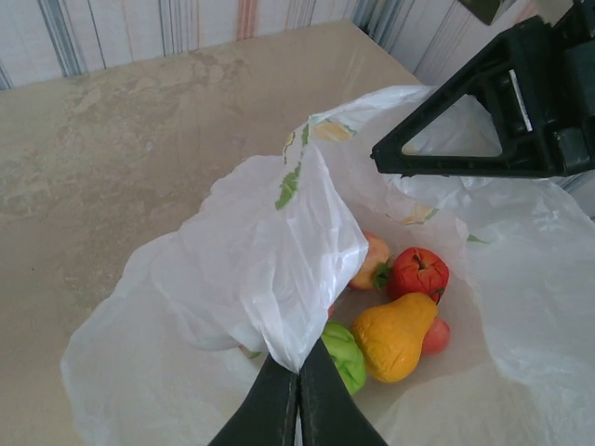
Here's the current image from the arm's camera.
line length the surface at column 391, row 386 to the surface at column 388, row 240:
6.1 inches
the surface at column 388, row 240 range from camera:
16.4 inches
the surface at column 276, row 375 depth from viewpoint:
2.9 inches
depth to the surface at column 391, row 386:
13.6 inches
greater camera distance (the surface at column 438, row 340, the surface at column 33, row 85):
the surface at column 33, row 85
